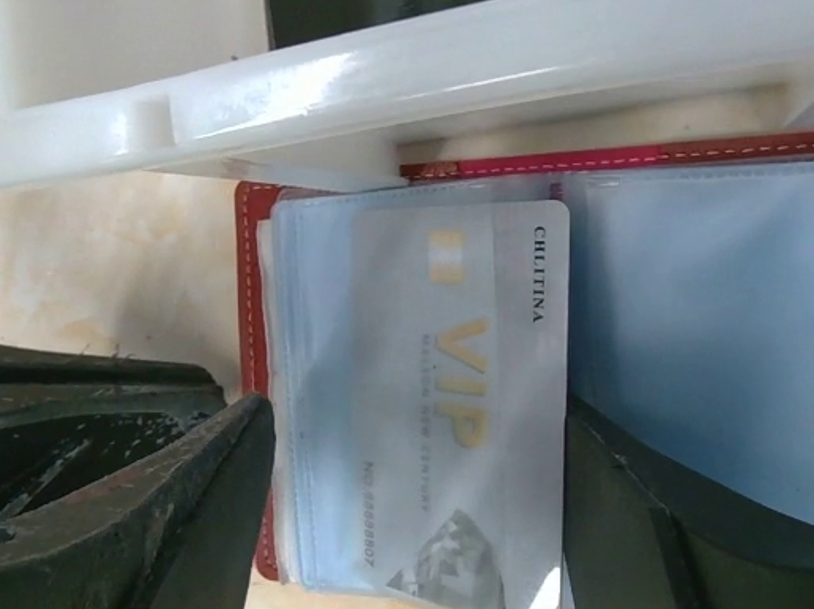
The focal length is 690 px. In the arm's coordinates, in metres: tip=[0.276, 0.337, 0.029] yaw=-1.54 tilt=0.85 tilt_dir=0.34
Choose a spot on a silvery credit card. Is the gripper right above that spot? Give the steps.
Silvery credit card: pixel (457, 267)
Going straight down, the gripper lands at: (413, 406)
Offset right in the picture: about 0.011 m
Offset up in the picture: about 0.031 m
Picture right, in the arm's axes = (cos(yaw), sin(yaw)) = (cos(-1.54), sin(-1.54)) = (0.031, -1.000)
Picture up, in the arm's axes = (-sin(yaw), cos(yaw)) = (1.000, 0.031)
Move = offset right * picture right + offset up * picture up = 0.011 * (0.031, -1.000) + 0.031 * (1.000, 0.031) = (0.031, -0.010) m
Target = tip + move = (0.276, 0.337) + (0.031, -0.010) = (0.307, 0.327) m
Length of the move = sqrt(0.031^2 + (-0.010)^2) = 0.033 m
Lined up (within 0.02 m)? 0.033 >= 0.02, so no
